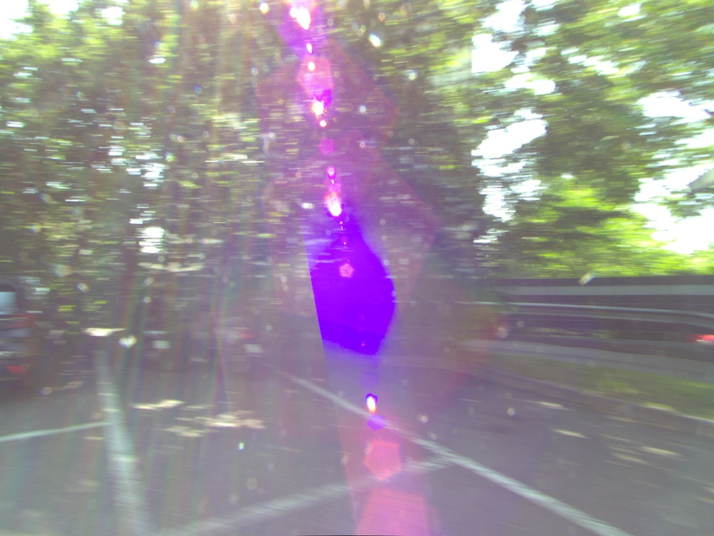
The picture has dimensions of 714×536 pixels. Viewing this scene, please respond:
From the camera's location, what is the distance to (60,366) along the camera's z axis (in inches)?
279

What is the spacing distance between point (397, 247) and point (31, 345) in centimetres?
549

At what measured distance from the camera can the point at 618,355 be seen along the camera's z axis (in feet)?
29.0

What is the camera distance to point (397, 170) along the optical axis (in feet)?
19.0

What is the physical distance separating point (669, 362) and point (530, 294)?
3.45 metres

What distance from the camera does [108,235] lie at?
8603 mm

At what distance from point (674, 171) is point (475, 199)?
10233 mm

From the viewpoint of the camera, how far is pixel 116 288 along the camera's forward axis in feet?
29.5

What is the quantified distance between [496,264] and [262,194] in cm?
411

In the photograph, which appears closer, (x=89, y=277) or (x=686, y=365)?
(x=686, y=365)

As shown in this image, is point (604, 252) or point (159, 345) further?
point (604, 252)

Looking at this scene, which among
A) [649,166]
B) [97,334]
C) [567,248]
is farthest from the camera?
[649,166]

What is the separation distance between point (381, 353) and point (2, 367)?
527 cm

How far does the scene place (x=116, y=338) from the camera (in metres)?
9.20

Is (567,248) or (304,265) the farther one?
(304,265)

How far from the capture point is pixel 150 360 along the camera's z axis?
767 centimetres

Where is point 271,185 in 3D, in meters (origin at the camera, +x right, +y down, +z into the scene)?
(-1.57, -1.45, 8.05)

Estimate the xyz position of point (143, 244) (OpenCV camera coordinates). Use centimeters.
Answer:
(-478, -51, 969)

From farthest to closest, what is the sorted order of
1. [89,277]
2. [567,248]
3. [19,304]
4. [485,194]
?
[89,277] → [567,248] → [485,194] → [19,304]

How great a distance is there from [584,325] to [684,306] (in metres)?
1.98

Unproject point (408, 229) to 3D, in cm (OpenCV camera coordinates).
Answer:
(81, -58, 690)

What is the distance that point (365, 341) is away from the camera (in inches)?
309

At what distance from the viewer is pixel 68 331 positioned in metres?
8.03
